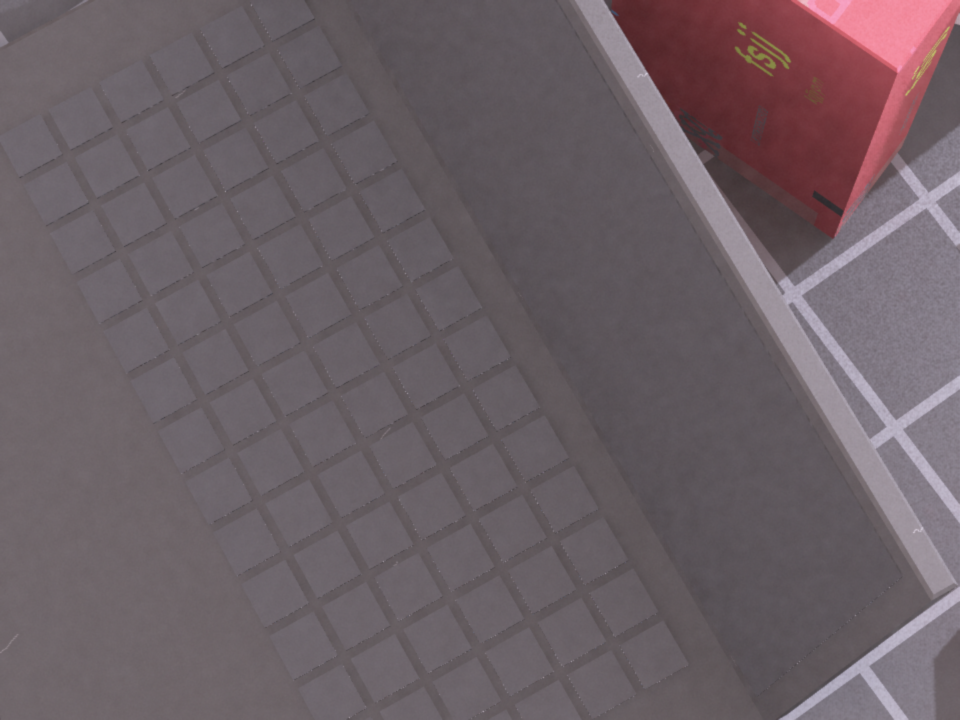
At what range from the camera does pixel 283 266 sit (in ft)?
2.88

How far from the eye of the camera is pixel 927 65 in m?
0.79

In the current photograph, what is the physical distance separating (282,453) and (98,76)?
0.469 feet

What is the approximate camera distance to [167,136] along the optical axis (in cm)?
88.9

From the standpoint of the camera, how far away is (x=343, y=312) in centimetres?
87.4

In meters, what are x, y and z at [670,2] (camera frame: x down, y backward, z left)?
(-0.105, -0.792, -0.056)

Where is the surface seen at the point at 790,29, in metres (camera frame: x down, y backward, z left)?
(-0.092, -0.746, -0.086)

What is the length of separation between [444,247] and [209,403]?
9.2 cm

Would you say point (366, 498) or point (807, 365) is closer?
point (807, 365)

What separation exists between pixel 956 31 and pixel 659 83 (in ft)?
0.36

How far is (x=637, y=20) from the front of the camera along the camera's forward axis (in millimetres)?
826

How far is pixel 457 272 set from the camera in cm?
87.6

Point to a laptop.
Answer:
(406, 384)

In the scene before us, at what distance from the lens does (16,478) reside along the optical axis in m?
0.87

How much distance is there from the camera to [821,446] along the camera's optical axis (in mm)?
677

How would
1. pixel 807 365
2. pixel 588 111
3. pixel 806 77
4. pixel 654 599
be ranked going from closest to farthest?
pixel 807 365
pixel 588 111
pixel 806 77
pixel 654 599

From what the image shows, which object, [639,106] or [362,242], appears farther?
[362,242]

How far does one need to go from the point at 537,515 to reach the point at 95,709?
153mm
